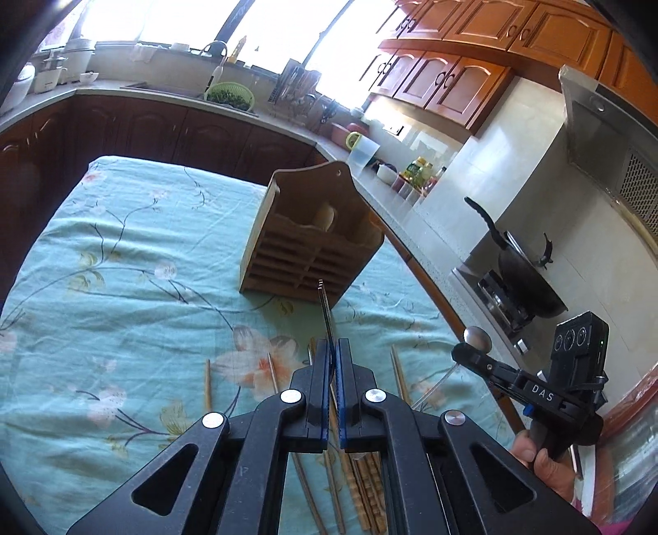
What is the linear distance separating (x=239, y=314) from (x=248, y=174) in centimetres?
128.7

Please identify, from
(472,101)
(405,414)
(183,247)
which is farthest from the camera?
(472,101)

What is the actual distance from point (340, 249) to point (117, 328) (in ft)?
0.897

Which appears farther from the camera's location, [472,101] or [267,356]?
[472,101]

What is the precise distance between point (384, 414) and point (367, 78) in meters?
2.252

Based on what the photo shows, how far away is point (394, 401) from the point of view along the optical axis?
0.072 m

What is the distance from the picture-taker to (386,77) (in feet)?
4.493

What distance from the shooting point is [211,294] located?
0.967 ft

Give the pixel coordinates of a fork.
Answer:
(326, 309)

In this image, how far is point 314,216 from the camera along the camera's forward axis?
336 millimetres

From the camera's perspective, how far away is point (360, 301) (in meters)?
0.454

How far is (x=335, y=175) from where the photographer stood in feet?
1.034

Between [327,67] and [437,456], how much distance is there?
229.4 cm

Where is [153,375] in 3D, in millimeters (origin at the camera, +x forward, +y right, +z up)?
(185, -167, -89)

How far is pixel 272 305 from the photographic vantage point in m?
0.337

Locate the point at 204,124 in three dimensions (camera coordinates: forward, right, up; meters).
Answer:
(1.032, -0.658, 0.814)

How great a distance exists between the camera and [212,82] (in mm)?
1112

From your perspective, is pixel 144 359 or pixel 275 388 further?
pixel 275 388

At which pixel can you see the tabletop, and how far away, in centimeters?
(123, 255), 25.0 centimeters

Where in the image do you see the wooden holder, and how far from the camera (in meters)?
(309,247), 0.300 meters
